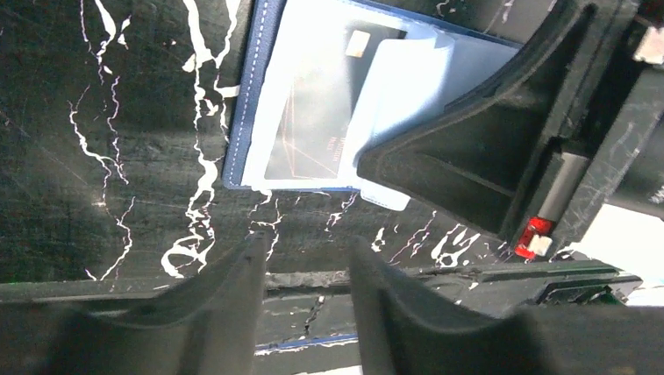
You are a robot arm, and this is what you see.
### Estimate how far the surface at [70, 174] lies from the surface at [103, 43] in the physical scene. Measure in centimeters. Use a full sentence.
A straight line from the surface at [103, 43] to the surface at [70, 174] would be 6.5 centimeters long.

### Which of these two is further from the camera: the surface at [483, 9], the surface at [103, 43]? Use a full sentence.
Checking the surface at [483, 9] against the surface at [103, 43], the farther from the camera turns out to be the surface at [483, 9].

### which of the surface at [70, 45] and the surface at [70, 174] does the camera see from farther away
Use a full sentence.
Between the surface at [70, 45] and the surface at [70, 174], the one lying at greater depth is the surface at [70, 174].

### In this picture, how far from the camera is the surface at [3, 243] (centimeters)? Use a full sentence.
Along the camera's viewing axis, the surface at [3, 243] is 17.5 centimeters out.

